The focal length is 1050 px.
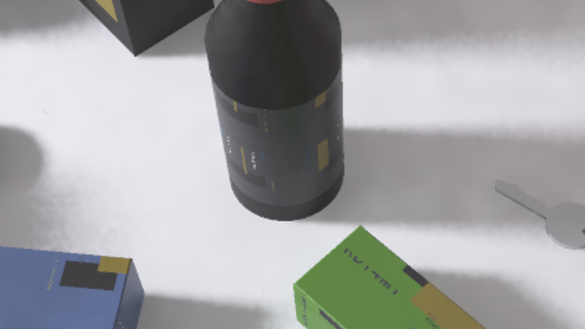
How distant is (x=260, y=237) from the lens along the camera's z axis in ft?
1.77

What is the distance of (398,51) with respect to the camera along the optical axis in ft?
1.99

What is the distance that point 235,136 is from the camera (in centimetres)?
49.7

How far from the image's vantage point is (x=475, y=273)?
522 mm

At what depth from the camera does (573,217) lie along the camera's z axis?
534 millimetres
